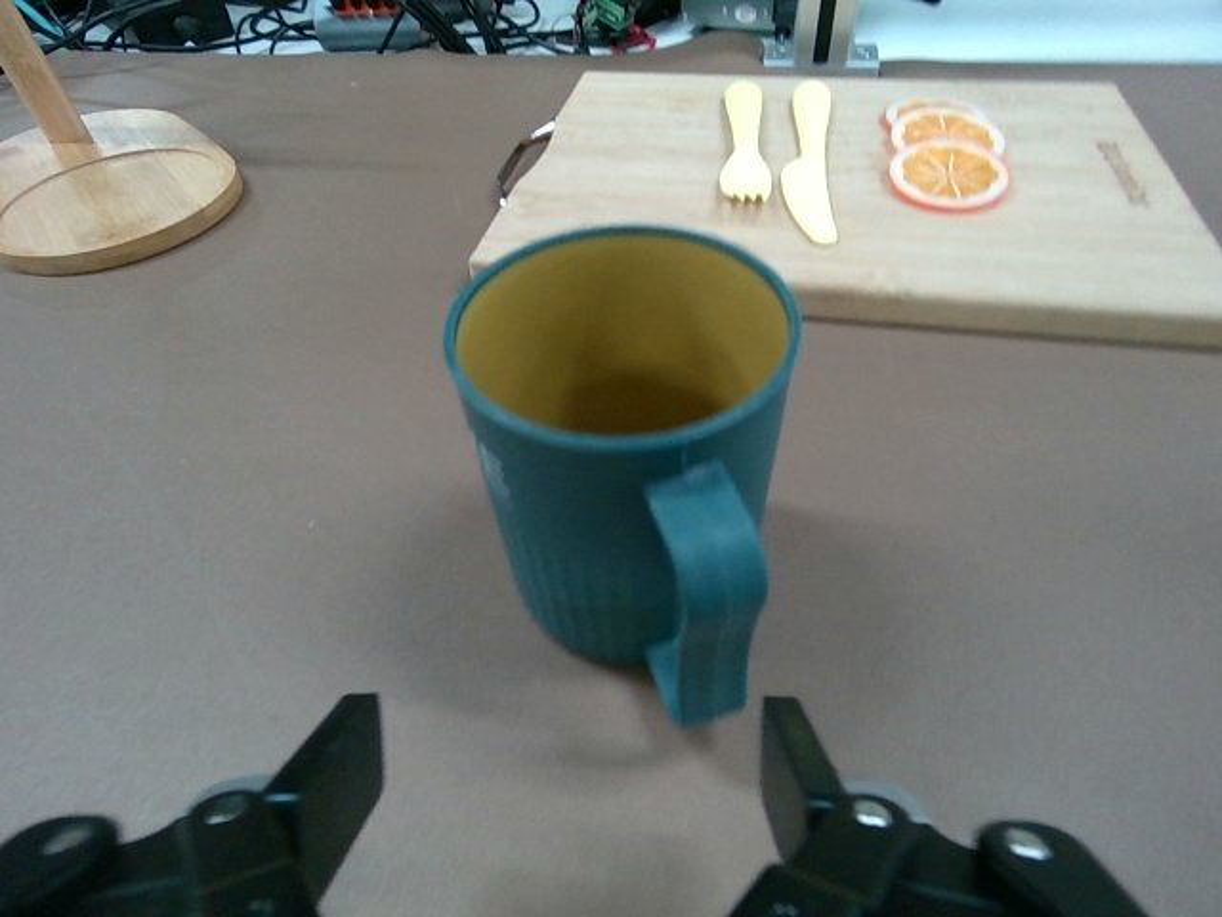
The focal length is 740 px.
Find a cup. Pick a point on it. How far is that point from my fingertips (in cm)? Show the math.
Where the fingertips would meet: pixel (570, 746), depth ≈ 16.4 cm
Cup: pixel (623, 440), depth ≈ 14.6 cm
Forward = object depth - fingertip depth = 14.6 - 16.4 = -1.8 cm
Right of the fingertips ≈ 1.2 cm
Down from the fingertips ≈ -6.7 cm
Distance = √(forward² + right² + down²) = √((-1.8)² + 1.2² + (-6.7)²) = 7.0 cm
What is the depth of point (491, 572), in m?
0.243
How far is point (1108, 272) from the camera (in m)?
0.313
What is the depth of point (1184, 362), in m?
0.295
